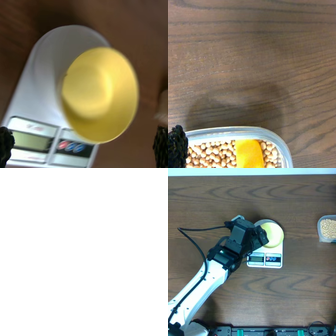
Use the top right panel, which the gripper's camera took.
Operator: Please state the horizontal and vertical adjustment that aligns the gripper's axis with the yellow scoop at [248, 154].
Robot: The lateral and vertical move bringing the gripper in line with the yellow scoop at [248, 154] is 1.0 cm left and 7.1 cm down.
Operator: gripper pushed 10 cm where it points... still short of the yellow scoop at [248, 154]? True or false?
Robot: false
